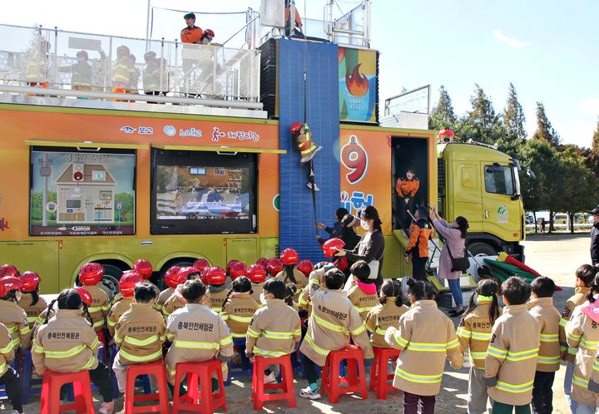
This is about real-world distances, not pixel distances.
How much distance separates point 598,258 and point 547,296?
4.64 metres

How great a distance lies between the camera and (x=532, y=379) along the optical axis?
409 centimetres

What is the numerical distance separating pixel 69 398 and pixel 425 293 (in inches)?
148

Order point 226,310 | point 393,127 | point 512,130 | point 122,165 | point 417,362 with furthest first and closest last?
point 512,130 > point 393,127 > point 122,165 > point 226,310 > point 417,362

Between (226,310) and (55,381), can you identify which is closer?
(55,381)

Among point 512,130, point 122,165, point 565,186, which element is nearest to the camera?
point 122,165

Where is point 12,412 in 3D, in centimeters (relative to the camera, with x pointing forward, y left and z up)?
(477, 257, -184)

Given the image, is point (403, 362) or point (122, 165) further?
point (122, 165)

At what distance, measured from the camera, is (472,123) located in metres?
37.6

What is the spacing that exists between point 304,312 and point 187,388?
1.84 meters

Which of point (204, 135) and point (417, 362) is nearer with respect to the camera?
point (417, 362)

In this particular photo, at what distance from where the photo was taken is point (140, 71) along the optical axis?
862cm

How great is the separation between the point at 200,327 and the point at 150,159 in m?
4.26

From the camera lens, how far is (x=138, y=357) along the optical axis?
180 inches

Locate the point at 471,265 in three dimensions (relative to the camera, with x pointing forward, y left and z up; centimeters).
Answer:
(1033, -333, -114)

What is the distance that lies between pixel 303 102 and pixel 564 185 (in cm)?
3133

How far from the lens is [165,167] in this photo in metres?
8.23

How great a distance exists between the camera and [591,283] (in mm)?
4887

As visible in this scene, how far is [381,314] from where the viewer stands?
17.3 ft

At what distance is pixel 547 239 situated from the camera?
3178 cm

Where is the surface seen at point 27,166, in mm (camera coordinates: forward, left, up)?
(7520, 3840, 569)

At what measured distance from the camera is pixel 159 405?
4637 millimetres

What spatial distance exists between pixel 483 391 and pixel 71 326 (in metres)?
3.41
